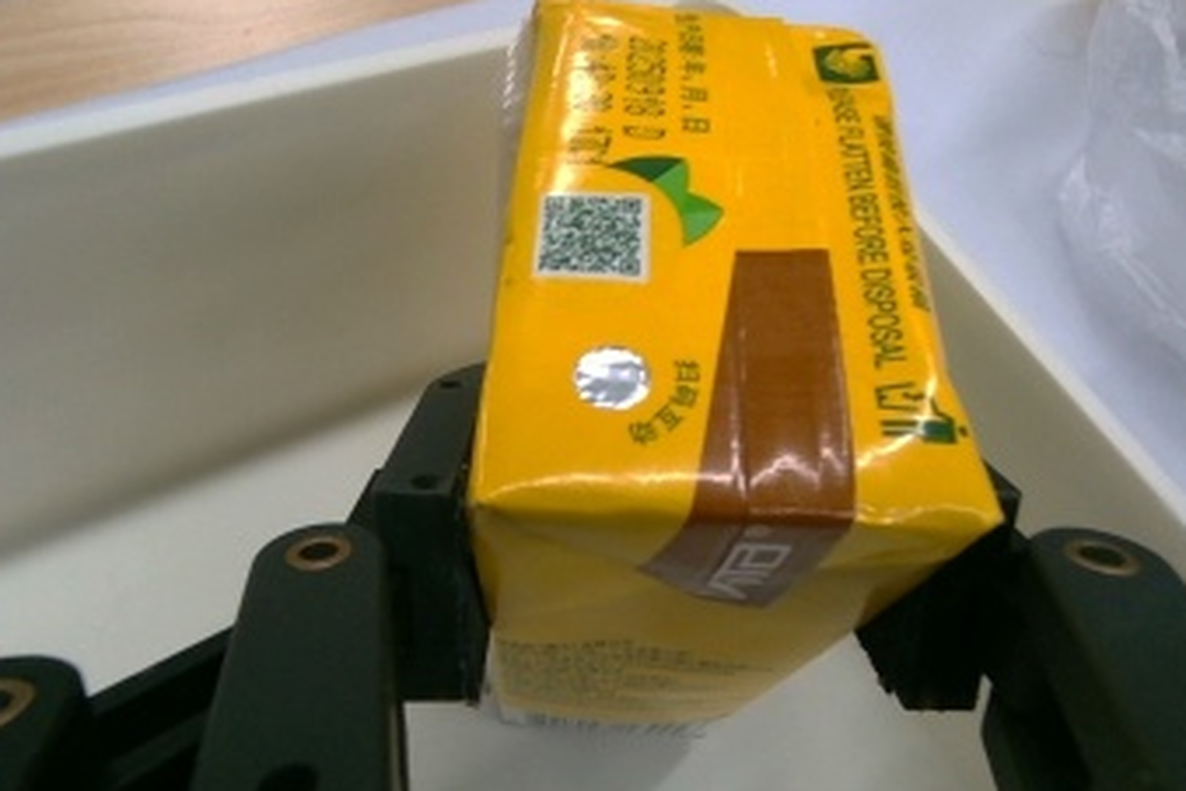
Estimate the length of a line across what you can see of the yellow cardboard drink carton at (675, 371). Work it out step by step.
Actual size: about 4.3 cm
Edge pixels: (493, 351), (958, 404)
Apparent size = sqrt((958 - 493)^2 + (404 - 351)^2) = 468 px
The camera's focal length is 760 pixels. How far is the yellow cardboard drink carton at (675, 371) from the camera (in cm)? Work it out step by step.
Distance from the camera = focal length * actual size / apparent size = 760 * 4.3 / 468 = 7.0 cm
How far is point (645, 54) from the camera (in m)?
0.088
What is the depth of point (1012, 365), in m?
0.114
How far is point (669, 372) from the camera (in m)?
0.068
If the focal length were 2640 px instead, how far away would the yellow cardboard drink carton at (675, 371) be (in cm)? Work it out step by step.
Distance from the camera = focal length * actual size / apparent size = 2640 * 4.3 / 468 = 24.3 cm
